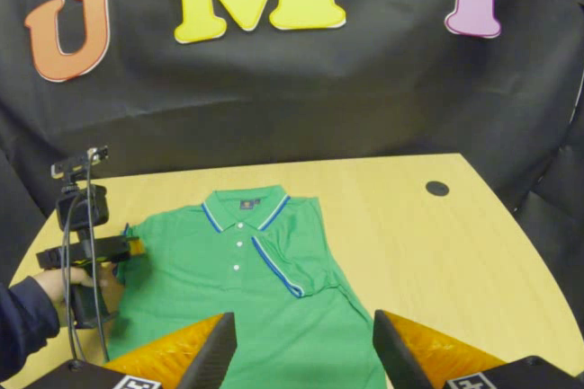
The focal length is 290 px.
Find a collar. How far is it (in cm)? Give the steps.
Position in the image: (224, 202)
Edges: (204, 213), (285, 206)
Apparent size = sqrt((285 - 204)**2 + (213 - 206)**2) = 81 px
Real size ~ 16.5 cm
Depth = focal length * real size / apparent size = 290 * 16.5 / 81 = 59.1 cm
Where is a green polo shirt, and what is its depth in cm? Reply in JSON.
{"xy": [237, 259], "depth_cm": 46.3}
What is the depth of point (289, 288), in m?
0.407
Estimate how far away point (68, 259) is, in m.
0.236
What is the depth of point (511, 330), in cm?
29.7
